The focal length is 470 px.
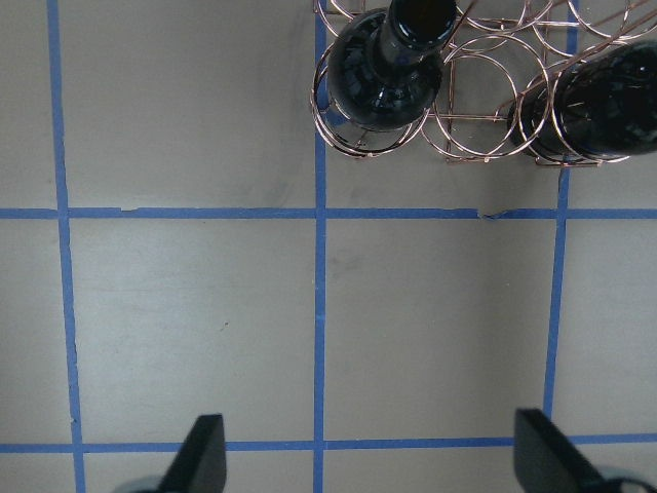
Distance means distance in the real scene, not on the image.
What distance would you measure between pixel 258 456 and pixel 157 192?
285 millimetres

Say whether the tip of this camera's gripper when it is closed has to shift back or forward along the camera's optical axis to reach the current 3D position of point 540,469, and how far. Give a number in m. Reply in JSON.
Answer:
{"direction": "back", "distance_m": 0.034}

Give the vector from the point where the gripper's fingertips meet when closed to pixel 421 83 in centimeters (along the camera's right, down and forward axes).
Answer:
(3.9, -15.2, 11.4)

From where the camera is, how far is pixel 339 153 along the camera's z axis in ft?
1.485

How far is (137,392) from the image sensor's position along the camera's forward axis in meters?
0.476

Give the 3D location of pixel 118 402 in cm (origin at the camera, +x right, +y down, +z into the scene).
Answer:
(-21.7, 15.9, 47.6)

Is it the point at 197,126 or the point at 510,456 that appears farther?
the point at 510,456

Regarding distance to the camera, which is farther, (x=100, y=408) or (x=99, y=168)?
(x=100, y=408)

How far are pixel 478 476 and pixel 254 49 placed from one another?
19.13 inches

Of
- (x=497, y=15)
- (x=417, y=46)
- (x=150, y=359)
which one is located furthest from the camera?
(x=150, y=359)

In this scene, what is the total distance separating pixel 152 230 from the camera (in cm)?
45.5

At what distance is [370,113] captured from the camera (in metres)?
0.286

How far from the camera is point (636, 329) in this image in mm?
486

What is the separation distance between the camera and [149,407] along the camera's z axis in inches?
18.83

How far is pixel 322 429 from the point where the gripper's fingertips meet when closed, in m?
0.355

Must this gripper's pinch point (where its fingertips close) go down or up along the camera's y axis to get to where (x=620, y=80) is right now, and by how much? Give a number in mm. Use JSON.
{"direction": "up", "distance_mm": 161}

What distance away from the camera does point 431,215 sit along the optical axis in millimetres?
464

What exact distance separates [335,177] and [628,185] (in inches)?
11.42

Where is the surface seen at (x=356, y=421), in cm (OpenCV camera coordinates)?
(2.3, 18.3, 48.8)

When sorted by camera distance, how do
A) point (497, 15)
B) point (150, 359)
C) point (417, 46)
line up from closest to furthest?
point (417, 46), point (497, 15), point (150, 359)

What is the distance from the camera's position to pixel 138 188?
0.450 meters

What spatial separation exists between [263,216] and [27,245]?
0.747 feet

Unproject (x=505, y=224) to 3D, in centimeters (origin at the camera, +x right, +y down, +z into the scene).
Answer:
(16.8, -1.9, 46.7)

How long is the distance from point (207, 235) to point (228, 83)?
144 mm

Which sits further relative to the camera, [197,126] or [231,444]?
[231,444]

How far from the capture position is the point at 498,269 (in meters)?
0.473

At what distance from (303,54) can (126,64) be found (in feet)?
0.532
